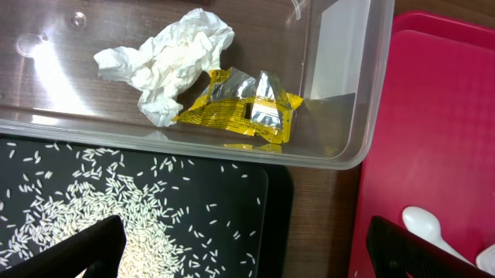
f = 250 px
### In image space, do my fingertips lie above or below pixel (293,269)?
above

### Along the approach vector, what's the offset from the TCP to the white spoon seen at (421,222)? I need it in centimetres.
13.3 centimetres

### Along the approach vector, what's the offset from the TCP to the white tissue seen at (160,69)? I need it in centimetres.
12.6 centimetres

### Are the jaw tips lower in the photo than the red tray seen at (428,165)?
yes

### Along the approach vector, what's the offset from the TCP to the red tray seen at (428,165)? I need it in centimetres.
16.8 centimetres

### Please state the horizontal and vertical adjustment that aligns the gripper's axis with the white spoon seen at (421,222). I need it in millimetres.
190 millimetres right / 128 millimetres down

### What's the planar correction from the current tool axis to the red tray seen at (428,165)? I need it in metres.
0.204 metres right / 0.077 metres down

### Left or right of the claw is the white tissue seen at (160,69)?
left

